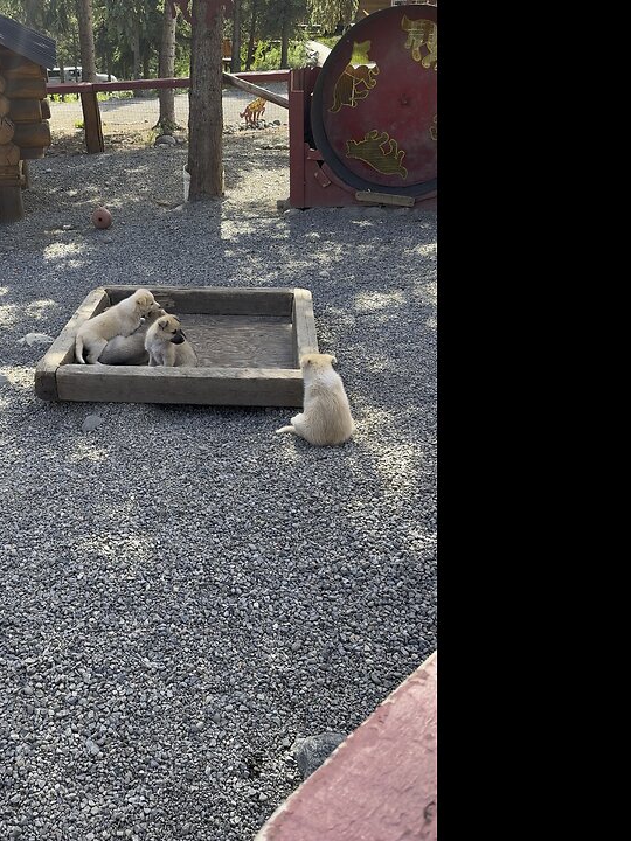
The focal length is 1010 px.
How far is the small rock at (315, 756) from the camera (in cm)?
275.6
